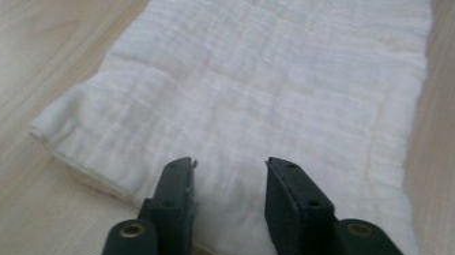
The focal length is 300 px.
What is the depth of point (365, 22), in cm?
17.8
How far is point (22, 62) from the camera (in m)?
0.145
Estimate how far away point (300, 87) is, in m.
0.150
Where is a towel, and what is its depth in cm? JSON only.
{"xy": [236, 82], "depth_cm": 14.9}
